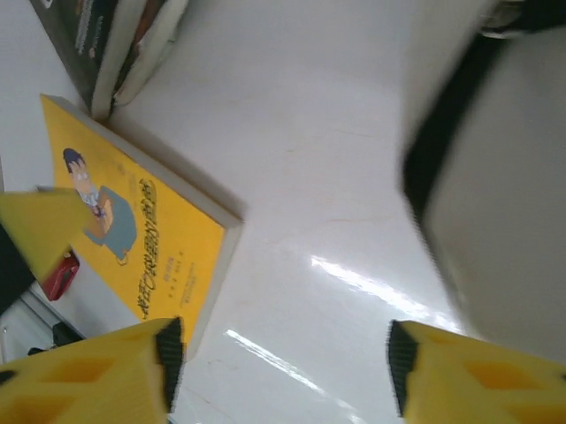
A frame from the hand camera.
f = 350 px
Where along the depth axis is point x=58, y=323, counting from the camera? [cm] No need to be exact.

Point x=58, y=323 sits about 43 cm away.

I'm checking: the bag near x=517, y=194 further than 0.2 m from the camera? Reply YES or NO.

NO

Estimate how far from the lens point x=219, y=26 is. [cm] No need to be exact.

It's about 21 cm away.

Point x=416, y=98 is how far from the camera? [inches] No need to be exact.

Around 6 in.

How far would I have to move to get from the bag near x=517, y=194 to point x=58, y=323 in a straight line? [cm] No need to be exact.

That's roughly 50 cm.

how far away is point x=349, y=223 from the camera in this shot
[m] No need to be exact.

0.19 m.

